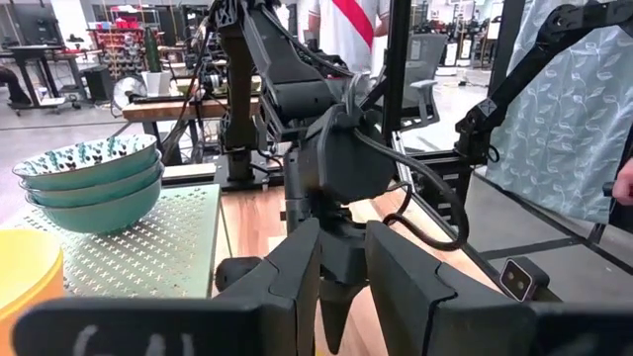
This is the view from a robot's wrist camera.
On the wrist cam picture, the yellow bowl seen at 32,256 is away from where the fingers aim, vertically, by 8 cm down.
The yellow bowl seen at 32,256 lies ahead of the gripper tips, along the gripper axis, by 10 cm.
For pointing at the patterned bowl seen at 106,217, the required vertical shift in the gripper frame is down.
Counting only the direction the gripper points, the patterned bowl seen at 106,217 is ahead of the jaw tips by 18 cm.
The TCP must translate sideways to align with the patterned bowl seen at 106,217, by 21 cm to the left.
